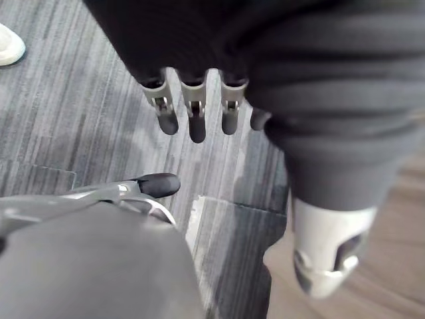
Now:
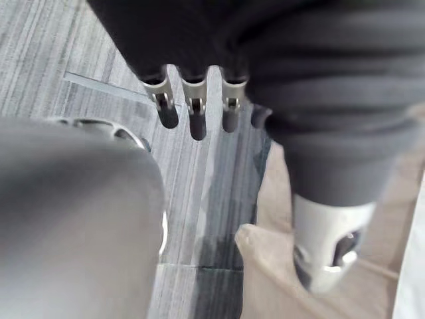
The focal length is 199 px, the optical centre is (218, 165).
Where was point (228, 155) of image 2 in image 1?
hidden
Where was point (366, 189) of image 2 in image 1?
on the gripper
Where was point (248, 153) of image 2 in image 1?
hidden
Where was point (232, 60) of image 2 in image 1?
on the gripper
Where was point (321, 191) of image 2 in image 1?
on the gripper
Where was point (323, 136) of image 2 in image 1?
on the gripper
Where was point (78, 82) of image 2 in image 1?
hidden
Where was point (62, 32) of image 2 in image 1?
out of view
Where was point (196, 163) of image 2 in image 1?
hidden
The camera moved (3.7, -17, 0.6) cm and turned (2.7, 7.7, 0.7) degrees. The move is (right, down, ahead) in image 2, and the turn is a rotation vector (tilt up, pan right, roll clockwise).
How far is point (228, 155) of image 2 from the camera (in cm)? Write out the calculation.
Match in image 1: hidden, so can't triangulate
Depth ≈ 72.0 cm
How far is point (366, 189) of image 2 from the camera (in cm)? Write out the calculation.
Match in image 1: it moves with the camera, so can't triangulate
Depth ≈ 6.6 cm
